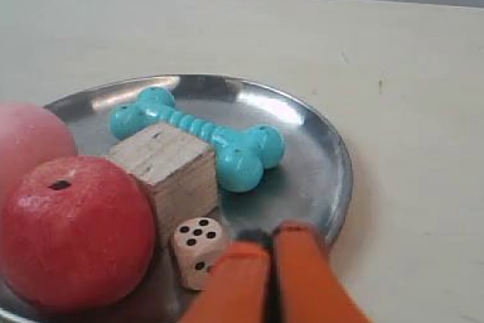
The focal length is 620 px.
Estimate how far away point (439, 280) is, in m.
0.348
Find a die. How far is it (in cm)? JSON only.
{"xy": [199, 241], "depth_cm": 33.8}
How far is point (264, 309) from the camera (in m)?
0.089
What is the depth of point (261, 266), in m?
0.099
